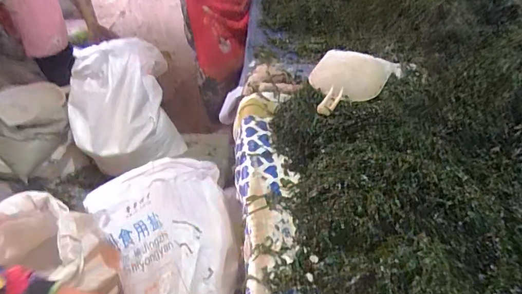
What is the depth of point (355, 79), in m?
0.918
